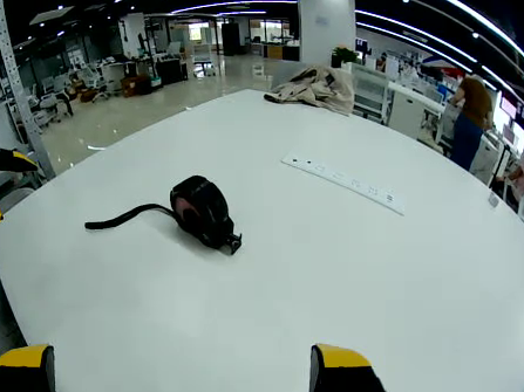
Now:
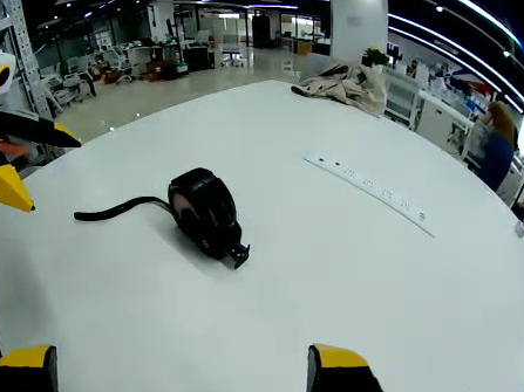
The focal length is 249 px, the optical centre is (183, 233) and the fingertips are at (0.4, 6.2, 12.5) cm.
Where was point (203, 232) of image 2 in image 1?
[203, 227]
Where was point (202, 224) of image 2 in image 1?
[202, 220]
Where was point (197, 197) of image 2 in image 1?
[196, 199]
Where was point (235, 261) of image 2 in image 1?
[231, 248]
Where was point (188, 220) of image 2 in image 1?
[189, 218]
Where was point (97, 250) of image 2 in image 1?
[107, 255]
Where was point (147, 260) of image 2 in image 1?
[152, 259]
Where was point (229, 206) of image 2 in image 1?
[222, 204]
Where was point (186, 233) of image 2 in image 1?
[188, 230]
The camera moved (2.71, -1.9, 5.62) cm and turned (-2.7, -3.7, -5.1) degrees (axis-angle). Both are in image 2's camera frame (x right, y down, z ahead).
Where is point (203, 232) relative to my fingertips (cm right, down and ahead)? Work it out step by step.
Same point in image 1: (203, 227)
Lens distortion: small
With the camera's turn undone = (203, 227) rotated by (2.7, 3.7, 5.1) degrees = (220, 218)
Disparity in x = 220 - 203 = 17 px
Pixels from centre = 220 - 183 = 37 px
Depth = (focal length · move right - pixels from centre · move ahead) / disparity = (249 · 2.71 - 37 · 5.62) / 17 = (674.79 - 207.94) / 17 = 466.85 / 17 = 27.5 cm
Right of the camera = (x - centre x) · depth / focal length = (203 - 183) · 27.5 / 249 = 2.2 cm
Down from the camera = (y - centre y) · depth / focal length = (232 - 233) · 27.5 / 249 = -0.1 cm
From the fingertips = (right, down, depth) - fingertips = (2.2, -0.1, 27.5) - (0.4, 6.2, 12.5) = (1.8, -6.3, 15.0) cm
Would closing now pinch that exact spot? no
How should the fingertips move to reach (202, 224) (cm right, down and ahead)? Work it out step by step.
Same point in image 1: (202, 220)
Lens distortion: small
With the camera's turn undone = (202, 220) rotated by (2.7, 3.7, 5.1) degrees = (220, 211)
Disparity in x = 220 - 202 = 18 px
Pixels from centre = 220 - 183 = 37 px
Depth = (focal length · move right - pixels from centre · move ahead) / disparity = (249 · 2.71 - 37 · 5.62) / 18 = (674.79 - 207.94) / 18 = 466.85 / 18 = 25.9 cm
Right of the camera = (x - centre x) · depth / focal length = (202 - 183) · 25.9 / 249 = 2.0 cm
Down from the camera = (y - centre y) · depth / focal length = (224 - 233) · 25.9 / 249 = -0.9 cm
From the fingertips = (right, down, depth) - fingertips = (2.0, -0.9, 25.9) - (0.4, 6.2, 12.5) = (1.6, -7.1, 13.4) cm
Would closing now pinch that exact spot? no
